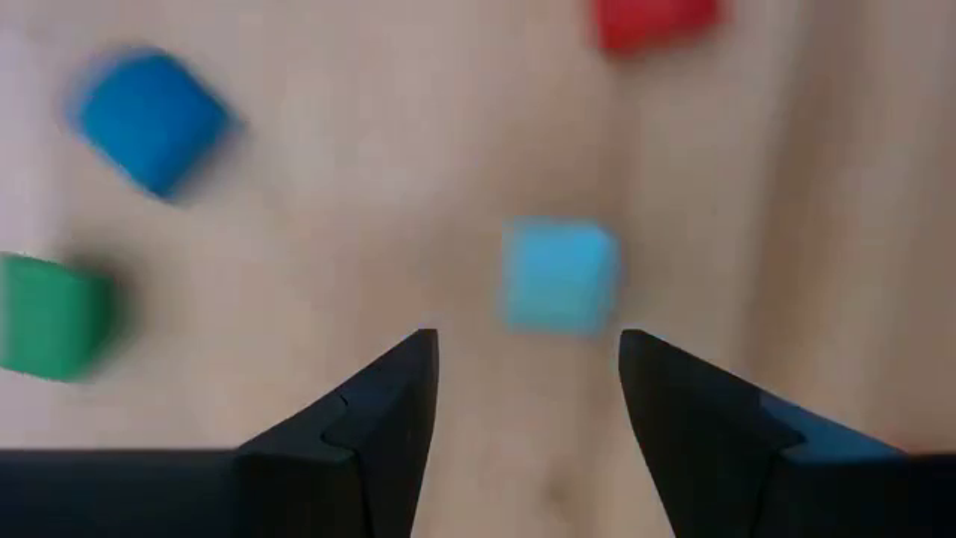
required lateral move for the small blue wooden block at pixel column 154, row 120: left
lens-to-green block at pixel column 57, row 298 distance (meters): 0.15
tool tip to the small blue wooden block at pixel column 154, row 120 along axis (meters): 0.04
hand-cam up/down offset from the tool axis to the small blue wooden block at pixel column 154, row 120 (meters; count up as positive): +0.05
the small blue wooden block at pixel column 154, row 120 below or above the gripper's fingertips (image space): above
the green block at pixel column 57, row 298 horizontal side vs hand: left
